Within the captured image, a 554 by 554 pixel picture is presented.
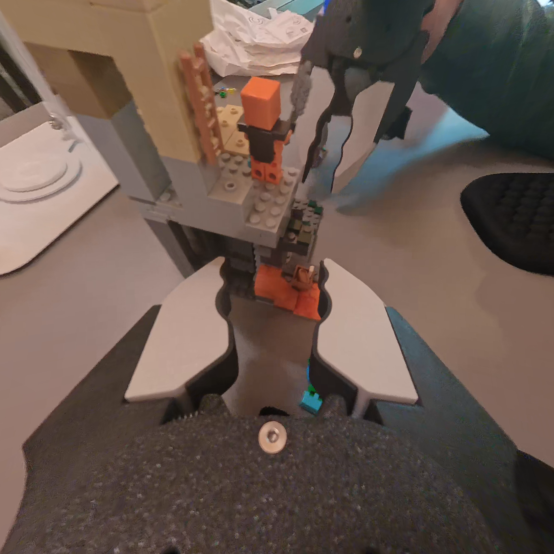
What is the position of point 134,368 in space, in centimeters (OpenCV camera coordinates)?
(-4.0, 2.6, 6.6)

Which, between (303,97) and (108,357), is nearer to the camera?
(108,357)

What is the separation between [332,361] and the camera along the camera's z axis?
70 millimetres

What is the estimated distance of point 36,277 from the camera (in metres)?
0.201

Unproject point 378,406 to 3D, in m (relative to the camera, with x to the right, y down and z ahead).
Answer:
(0.026, 0.033, 0.059)

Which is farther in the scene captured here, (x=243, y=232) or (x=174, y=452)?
(x=243, y=232)

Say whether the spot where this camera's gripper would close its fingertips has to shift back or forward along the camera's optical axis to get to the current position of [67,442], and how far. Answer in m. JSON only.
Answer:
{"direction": "back", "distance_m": 0.093}

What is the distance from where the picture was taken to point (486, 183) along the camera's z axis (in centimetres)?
25.5

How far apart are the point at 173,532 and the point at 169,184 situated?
13.1cm

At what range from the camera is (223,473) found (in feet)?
0.143

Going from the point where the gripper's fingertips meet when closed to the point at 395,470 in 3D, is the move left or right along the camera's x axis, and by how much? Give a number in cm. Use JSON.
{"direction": "right", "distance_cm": 2.4}

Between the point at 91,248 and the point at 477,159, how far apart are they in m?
0.464

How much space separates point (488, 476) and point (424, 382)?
0.82 inches

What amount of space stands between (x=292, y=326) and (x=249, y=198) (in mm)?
113

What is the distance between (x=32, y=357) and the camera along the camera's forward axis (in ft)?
0.555

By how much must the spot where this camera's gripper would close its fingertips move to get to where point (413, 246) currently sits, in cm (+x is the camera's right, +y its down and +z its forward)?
(13.6, -2.1, 8.7)

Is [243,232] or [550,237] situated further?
[550,237]

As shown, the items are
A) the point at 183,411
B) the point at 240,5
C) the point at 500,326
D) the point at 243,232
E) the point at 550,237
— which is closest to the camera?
the point at 183,411

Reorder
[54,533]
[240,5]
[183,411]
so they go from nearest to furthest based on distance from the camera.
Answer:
[54,533] → [183,411] → [240,5]

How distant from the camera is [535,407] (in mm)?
162

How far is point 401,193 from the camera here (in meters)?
0.269

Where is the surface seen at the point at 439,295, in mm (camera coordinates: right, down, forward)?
(142, 16, 204)

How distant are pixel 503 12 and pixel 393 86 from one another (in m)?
0.149

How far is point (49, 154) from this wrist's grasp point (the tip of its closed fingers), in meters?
0.319

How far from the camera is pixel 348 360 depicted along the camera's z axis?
7.0 centimetres

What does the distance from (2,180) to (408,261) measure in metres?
0.419

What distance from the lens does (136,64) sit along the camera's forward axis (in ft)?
0.213
